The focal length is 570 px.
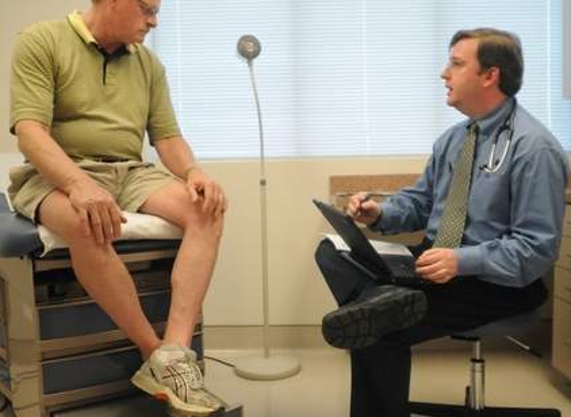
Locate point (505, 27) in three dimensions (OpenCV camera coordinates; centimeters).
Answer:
(105, -86, 273)

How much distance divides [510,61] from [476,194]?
37cm

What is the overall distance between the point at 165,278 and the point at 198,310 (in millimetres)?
166

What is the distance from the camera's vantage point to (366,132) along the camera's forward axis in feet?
9.03

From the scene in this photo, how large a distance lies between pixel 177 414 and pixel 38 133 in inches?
30.3

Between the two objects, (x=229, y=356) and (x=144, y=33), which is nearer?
(x=144, y=33)

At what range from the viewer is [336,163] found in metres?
2.66

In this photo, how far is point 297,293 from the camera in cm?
267

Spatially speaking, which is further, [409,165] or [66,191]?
[409,165]

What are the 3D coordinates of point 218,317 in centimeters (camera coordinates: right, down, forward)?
(-32, 51, 268)

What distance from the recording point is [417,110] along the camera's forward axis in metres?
2.74

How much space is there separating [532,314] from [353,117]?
59.5 inches

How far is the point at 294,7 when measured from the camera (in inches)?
107

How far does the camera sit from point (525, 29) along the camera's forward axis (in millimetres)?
2722

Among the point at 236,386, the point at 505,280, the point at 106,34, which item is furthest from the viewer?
the point at 236,386

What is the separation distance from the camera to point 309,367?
2370 millimetres

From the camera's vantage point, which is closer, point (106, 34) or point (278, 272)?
point (106, 34)

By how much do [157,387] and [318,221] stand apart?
4.92ft

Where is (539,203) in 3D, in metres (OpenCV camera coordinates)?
(0.61, -0.01, 1.37)

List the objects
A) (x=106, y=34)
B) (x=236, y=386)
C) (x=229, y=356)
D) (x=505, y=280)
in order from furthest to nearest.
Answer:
(x=229, y=356) > (x=236, y=386) > (x=106, y=34) > (x=505, y=280)

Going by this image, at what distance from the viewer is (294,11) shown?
2.73 m

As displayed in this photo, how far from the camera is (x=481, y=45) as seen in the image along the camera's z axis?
1550mm

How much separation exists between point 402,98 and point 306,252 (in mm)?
871
